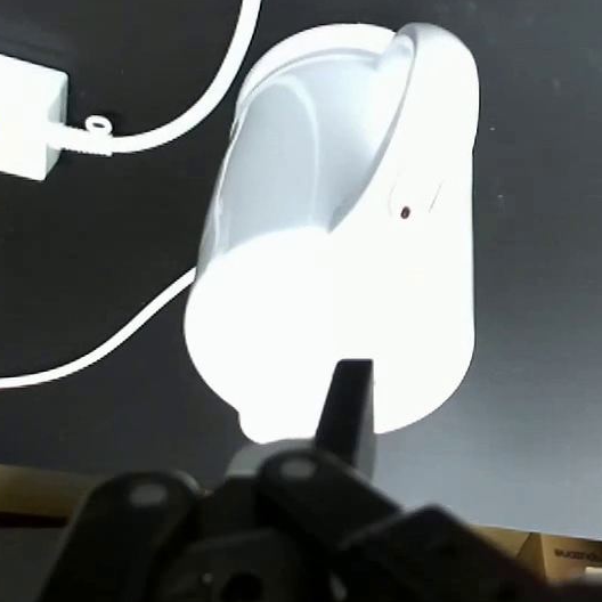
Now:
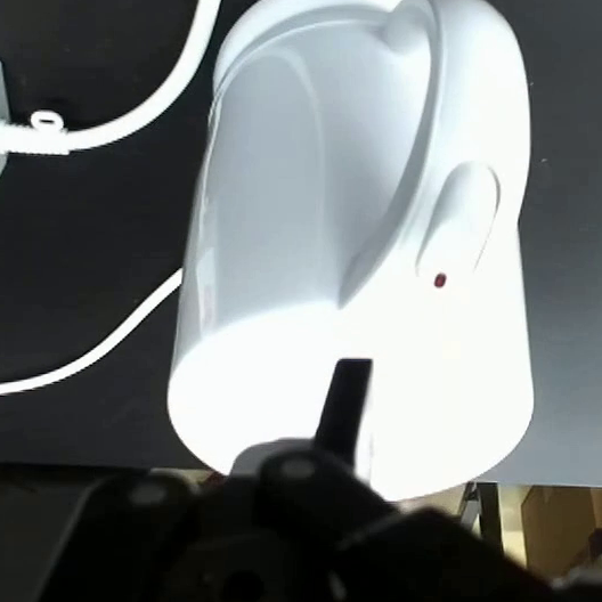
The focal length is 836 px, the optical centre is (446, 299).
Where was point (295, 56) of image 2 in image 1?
[306, 79]
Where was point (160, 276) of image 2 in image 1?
[171, 277]
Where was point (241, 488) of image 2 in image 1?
on the gripper
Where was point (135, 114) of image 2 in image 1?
[171, 125]
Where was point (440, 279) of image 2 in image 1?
[405, 212]
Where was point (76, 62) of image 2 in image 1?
[128, 81]
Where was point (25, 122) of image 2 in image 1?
[80, 125]
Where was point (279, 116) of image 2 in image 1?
[290, 117]
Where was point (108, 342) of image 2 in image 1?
[112, 342]
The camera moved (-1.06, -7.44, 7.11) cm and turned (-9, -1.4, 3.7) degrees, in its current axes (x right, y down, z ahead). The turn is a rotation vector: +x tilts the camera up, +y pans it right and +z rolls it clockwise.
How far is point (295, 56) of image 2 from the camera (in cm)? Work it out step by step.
Same point in image 1: (306, 79)
Lens distortion: small
Corrected for the turn = (306, 79) rotated by (9, 1.4, -3.7) degrees = (301, -58)
Shift in y = -58 - 56 = -114 px
Pixels from centre = -58 - 299 = -357 px
Depth = (focal length × move down - pixels from centre × move ahead) / shift = (836 × (-7.44) - (-357) × 7.11) / (-114) = (-6219.84 - (-2538.27)) / (-114) = -3681.57 / (-114) = 32.3 cm
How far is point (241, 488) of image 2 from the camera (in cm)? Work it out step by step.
Same point in image 1: it moves with the camera, so can't triangulate
Depth by eye ≈ 11.6 cm
